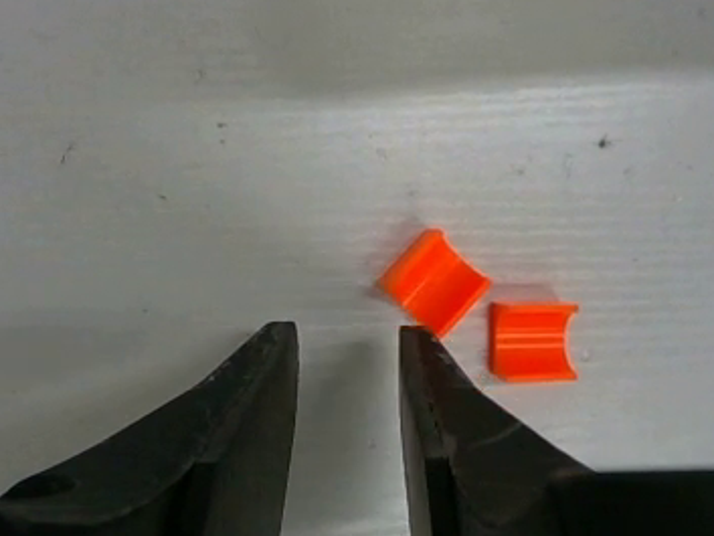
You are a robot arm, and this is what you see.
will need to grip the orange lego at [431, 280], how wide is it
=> 1.7cm
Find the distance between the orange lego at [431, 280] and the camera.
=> 15.9cm
